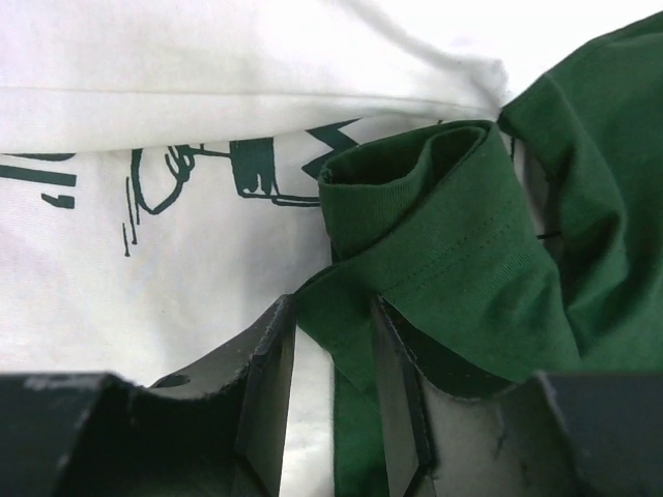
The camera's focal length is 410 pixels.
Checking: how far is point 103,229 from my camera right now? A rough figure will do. About 5 inches
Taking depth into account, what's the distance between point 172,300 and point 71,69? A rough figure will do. About 3 inches
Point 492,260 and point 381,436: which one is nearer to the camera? Point 492,260
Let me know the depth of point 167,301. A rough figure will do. About 6 inches
